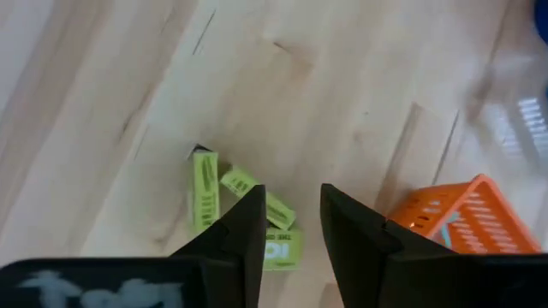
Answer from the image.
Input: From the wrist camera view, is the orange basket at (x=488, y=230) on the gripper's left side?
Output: no
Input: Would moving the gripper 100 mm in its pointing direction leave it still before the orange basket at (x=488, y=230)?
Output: no
